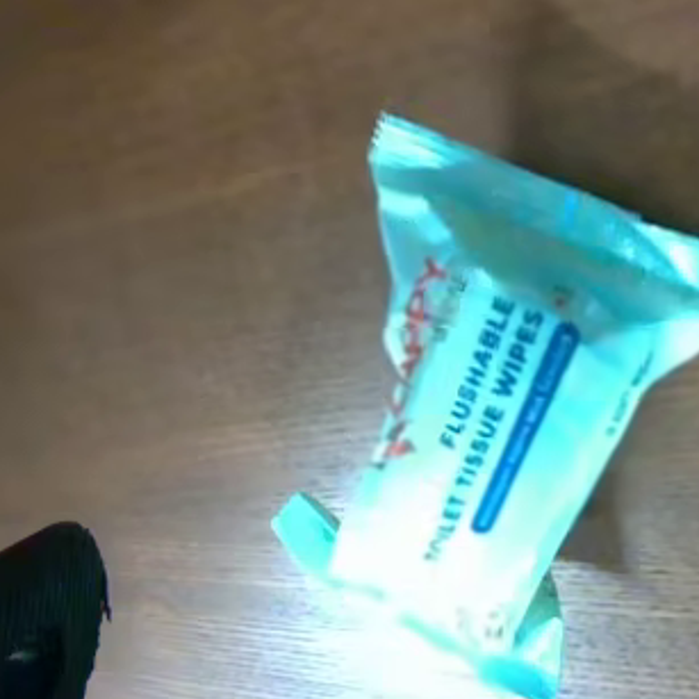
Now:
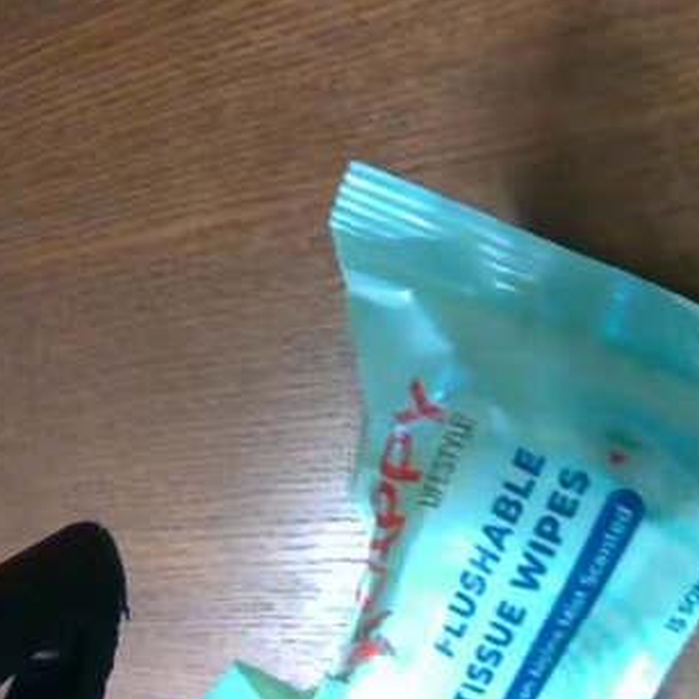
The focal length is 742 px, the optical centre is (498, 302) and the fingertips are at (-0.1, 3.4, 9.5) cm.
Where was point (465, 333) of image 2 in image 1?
[462, 227]
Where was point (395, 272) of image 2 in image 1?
[413, 187]
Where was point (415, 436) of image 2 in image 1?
[428, 290]
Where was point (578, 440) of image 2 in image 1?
[536, 291]
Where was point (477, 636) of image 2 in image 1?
[471, 432]
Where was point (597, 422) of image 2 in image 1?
[549, 280]
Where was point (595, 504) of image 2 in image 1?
[547, 334]
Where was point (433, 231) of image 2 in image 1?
[441, 161]
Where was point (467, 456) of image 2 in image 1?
[463, 303]
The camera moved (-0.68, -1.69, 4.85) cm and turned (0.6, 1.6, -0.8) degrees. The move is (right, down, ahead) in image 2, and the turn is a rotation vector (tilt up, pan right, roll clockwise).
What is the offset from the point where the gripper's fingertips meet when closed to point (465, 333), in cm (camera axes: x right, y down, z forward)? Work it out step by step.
Same point in image 1: (462, 227)
Lens distortion: small
Corrected for the turn = (462, 227) rotated by (-0.6, -1.6, 0.8) degrees = (442, 234)
Disparity in y = 234 - 333 = -99 px
Pixels from centre = 234 - 302 = -68 px
Depth = (focal length * move down - pixels from centre * move ahead) / disparity = (742 * (-1.69) - (-68) * 4.85) / (-99) = (-1253.98 - (-329.8)) / (-99) = -924.18 / (-99) = 9.3 cm
Right of the camera = (x - centre x) * depth / focal length = (465 - 498) * 9.3 / 742 = -0.4 cm
Down from the camera = (y - centre y) * depth / focal length = (333 - 302) * 9.3 / 742 = 0.4 cm
From the fingertips = (right, down, depth) - fingertips = (-0.4, 0.4, 9.3) - (-0.1, 3.4, 9.5) = (-0.3, -3.0, -0.2) cm
Between the fingers? no
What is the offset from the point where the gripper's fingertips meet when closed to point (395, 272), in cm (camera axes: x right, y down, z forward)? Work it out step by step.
Same point in image 1: (413, 187)
Lens distortion: small
Corrected for the turn = (413, 187) rotated by (-0.6, -1.6, 0.8) degrees = (394, 193)
Disparity in y = 193 - 272 = -79 px
Pixels from centre = 193 - 302 = -109 px
Depth = (focal length * move down - pixels from centre * move ahead) / disparity = (742 * (-1.69) - (-109) * 4.85) / (-79) = (-1253.98 - (-528.65)) / (-79) = -725.33 / (-79) = 9.2 cm
Right of the camera = (x - centre x) * depth / focal length = (395 - 498) * 9.2 / 742 = -1.3 cm
Down from the camera = (y - centre y) * depth / focal length = (272 - 302) * 9.2 / 742 = -0.4 cm
From the fingertips = (right, down, depth) - fingertips = (-1.3, -0.4, 9.2) - (-0.1, 3.4, 9.5) = (-1.2, -3.8, -0.3) cm
Between the fingers? no
